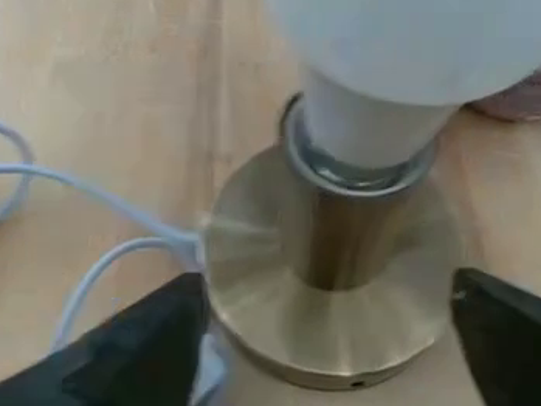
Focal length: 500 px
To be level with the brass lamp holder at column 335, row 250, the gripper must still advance 31mm.
